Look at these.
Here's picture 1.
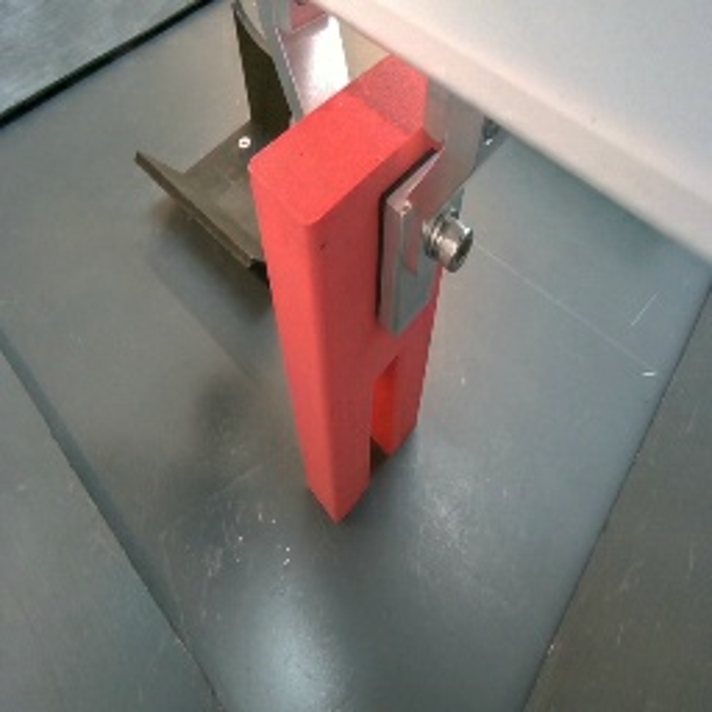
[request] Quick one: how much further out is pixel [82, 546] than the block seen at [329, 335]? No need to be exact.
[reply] 66 mm
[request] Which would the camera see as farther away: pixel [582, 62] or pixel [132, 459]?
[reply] pixel [132, 459]
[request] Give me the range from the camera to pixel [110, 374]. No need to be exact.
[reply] 262 mm
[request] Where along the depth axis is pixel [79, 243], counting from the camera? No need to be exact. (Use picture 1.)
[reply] 312 mm
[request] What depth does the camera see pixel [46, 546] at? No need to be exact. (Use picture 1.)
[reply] 187 mm
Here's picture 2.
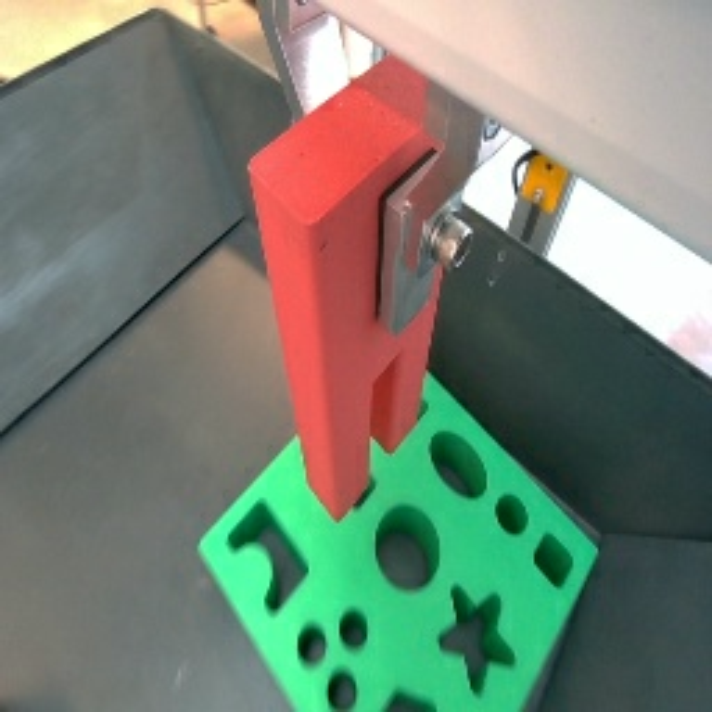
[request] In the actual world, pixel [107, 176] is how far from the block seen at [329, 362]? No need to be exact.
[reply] 461 mm
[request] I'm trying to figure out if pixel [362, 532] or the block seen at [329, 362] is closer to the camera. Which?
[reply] the block seen at [329, 362]
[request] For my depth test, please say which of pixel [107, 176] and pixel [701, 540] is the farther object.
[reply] pixel [107, 176]
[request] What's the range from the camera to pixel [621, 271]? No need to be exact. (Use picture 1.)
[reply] 286 mm
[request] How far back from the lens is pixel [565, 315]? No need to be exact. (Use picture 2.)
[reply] 357 mm
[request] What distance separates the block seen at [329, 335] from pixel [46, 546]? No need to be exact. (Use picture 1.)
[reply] 154 mm
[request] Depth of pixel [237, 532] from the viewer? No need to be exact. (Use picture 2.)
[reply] 359 mm
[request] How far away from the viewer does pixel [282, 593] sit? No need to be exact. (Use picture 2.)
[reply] 374 mm
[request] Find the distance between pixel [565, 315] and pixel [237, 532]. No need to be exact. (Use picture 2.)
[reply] 303 mm
